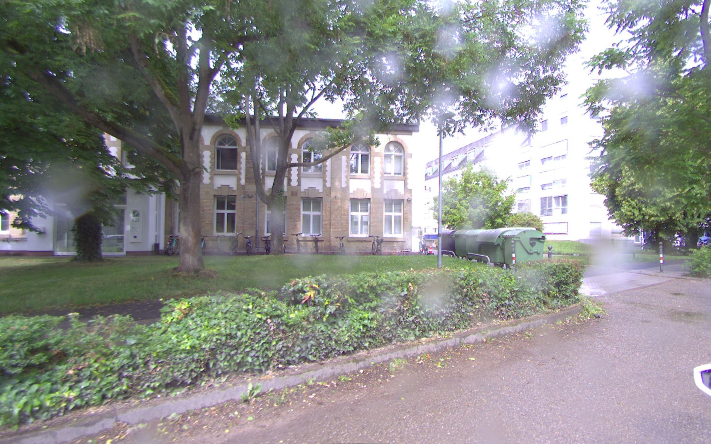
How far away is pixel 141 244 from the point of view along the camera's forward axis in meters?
18.6

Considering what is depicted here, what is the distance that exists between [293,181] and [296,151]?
176 centimetres

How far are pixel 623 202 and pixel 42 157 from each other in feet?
100

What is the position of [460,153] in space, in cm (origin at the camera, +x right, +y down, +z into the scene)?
(1923, -1287, 6823)

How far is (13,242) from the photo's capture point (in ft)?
59.0

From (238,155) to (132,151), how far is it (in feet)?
27.7

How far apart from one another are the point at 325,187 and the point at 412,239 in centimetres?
612

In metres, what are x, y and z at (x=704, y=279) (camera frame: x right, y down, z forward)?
(9.96, 1.53, 10.50)

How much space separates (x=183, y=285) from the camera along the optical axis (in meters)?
7.01

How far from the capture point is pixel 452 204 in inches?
1570

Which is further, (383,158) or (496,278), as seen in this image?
(383,158)

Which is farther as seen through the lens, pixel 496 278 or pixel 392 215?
pixel 392 215

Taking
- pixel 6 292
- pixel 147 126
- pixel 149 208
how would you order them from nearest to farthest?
pixel 6 292, pixel 147 126, pixel 149 208

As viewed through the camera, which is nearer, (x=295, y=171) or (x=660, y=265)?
(x=660, y=265)

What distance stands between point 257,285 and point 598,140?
14141 mm

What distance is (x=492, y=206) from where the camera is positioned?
1403 inches

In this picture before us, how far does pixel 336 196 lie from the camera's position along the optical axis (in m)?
21.9

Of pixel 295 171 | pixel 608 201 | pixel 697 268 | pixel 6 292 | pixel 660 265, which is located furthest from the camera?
pixel 608 201

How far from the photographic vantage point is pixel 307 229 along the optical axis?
22019 mm

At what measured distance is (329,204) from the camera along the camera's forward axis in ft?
71.6

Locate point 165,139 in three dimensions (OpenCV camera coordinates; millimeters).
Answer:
(-7082, -3021, 13416)

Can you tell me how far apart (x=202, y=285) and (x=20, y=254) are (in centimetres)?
1394

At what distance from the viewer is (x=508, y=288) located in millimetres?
5414
